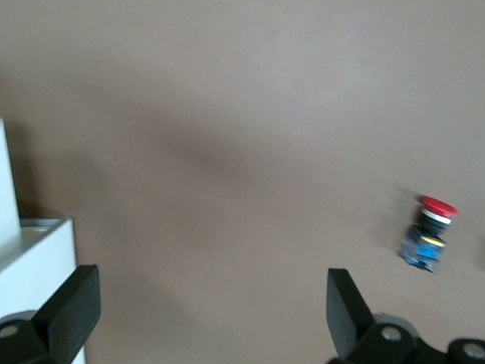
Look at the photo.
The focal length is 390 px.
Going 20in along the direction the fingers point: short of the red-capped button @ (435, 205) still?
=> No.
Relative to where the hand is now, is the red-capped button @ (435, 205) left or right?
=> Right.
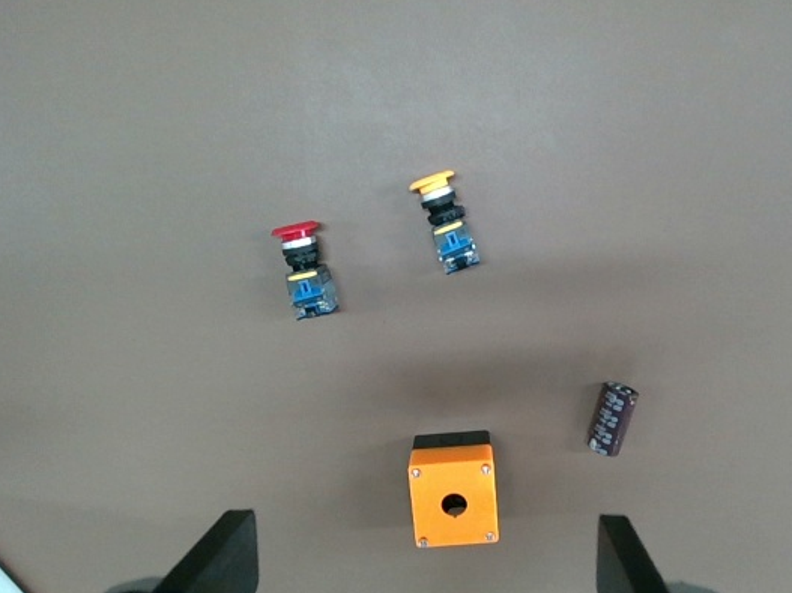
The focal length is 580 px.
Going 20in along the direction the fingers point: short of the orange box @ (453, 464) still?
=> No.
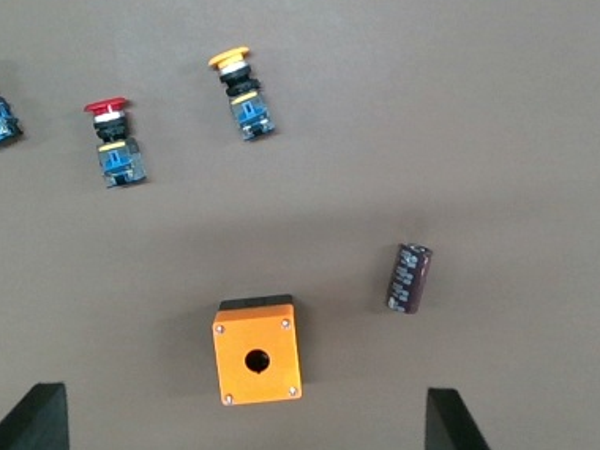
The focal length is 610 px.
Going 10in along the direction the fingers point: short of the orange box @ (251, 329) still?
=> Yes.
